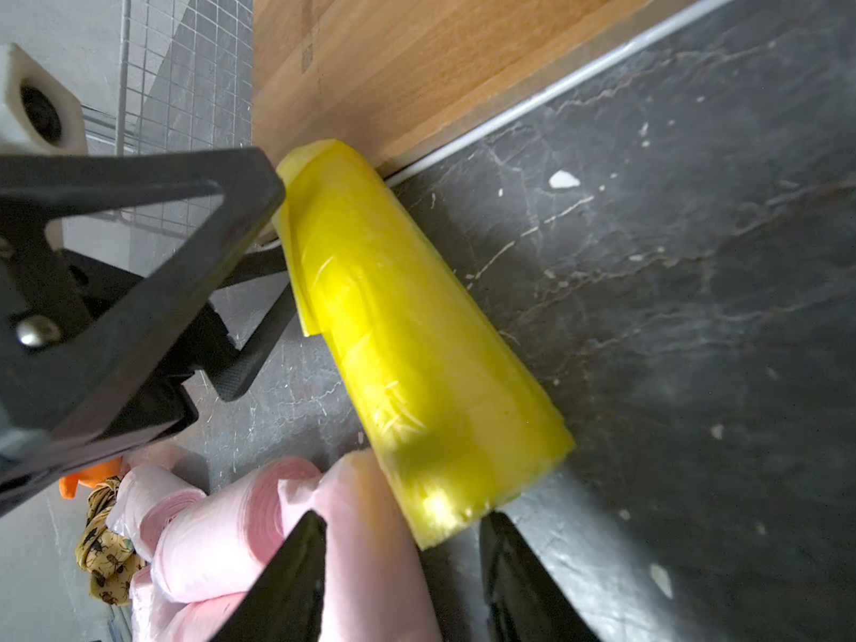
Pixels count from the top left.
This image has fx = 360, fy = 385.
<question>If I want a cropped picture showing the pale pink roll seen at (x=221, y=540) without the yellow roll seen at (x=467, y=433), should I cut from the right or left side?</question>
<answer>Right</answer>
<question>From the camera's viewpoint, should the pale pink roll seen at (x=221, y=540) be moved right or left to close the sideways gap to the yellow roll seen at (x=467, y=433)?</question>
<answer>Right</answer>
